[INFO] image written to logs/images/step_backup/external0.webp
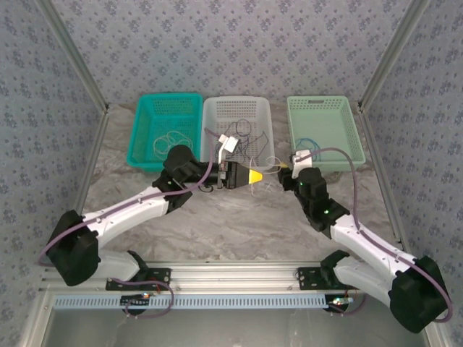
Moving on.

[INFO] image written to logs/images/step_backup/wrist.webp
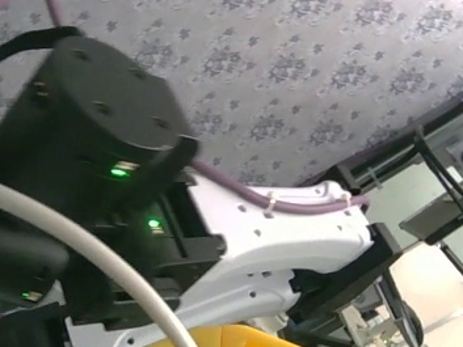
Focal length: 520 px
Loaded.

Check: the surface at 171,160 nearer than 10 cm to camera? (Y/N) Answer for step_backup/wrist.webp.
N
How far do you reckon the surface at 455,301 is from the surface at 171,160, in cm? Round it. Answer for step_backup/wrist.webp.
416 cm
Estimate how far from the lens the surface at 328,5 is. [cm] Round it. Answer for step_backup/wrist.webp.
64 cm
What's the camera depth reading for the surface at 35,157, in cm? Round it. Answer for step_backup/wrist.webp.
18 cm
